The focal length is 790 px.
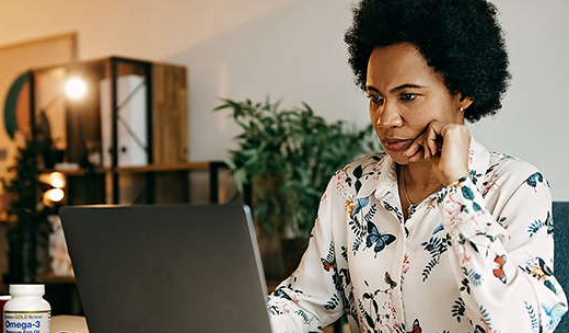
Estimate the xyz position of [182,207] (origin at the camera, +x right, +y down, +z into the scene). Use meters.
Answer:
(-0.13, 0.05, 1.00)

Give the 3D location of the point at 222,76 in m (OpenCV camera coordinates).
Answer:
(-0.25, -0.37, 3.22)

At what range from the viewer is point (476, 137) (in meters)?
2.63

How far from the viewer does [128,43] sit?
3.51 m

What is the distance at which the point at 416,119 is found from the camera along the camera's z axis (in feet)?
5.38

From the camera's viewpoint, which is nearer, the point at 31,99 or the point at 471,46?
the point at 471,46

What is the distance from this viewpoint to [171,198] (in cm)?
327

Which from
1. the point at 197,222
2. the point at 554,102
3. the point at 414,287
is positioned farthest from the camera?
the point at 554,102

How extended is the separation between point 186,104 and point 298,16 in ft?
2.10

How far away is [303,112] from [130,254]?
1690 mm

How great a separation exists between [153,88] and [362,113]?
0.90m

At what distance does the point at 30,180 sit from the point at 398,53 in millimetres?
2103

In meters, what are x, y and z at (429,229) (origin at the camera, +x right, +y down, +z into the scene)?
(0.29, 0.13, 1.60)

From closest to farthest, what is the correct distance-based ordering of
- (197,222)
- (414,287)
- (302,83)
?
(197,222) < (414,287) < (302,83)

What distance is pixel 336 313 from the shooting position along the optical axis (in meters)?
1.72

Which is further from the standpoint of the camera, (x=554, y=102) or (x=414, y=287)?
(x=554, y=102)

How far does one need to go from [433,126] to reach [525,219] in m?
0.25

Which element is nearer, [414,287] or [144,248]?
[144,248]

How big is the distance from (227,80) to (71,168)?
29.5 inches

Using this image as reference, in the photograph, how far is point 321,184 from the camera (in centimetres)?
263

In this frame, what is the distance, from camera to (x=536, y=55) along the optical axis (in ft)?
8.23

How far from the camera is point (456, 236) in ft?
4.40

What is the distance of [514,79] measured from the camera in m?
2.55
